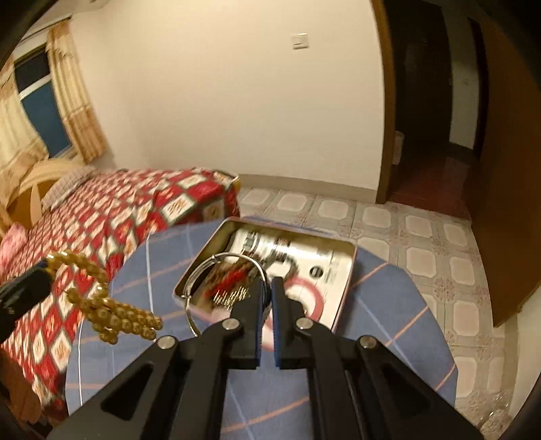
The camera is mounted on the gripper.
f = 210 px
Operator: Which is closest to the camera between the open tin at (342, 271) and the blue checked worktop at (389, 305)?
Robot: blue checked worktop
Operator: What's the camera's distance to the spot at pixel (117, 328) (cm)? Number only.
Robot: 10.4
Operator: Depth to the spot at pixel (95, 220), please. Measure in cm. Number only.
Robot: 58.7
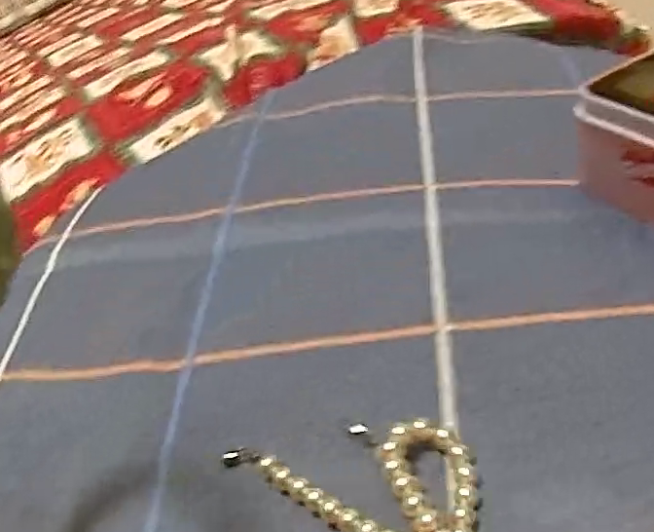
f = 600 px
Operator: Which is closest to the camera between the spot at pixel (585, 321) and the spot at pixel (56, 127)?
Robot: spot at pixel (585, 321)
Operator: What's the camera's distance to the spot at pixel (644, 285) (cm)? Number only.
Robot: 19.2
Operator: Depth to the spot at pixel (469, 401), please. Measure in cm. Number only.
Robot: 17.0
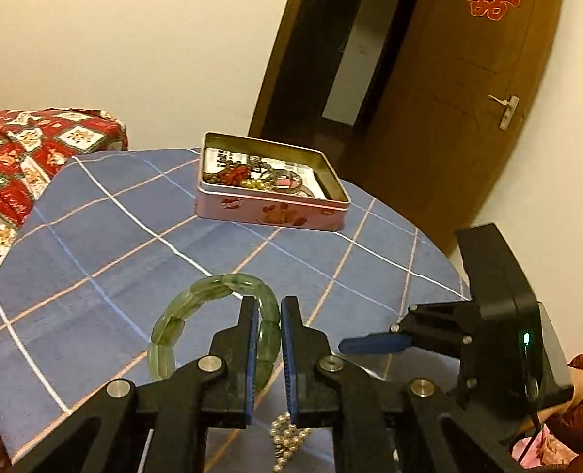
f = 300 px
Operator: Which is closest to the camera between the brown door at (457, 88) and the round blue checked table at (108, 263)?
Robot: round blue checked table
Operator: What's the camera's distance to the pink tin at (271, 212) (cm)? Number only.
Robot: 36.0
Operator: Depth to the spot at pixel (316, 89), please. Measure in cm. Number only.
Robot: 290.8
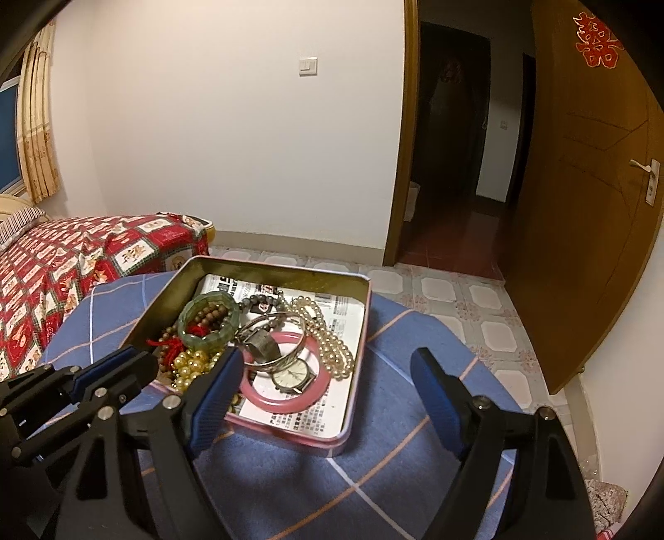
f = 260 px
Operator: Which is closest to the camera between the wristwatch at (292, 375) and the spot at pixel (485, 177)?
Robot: wristwatch at (292, 375)
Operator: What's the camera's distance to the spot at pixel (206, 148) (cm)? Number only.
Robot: 117.3
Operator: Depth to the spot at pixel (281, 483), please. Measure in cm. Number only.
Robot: 13.3
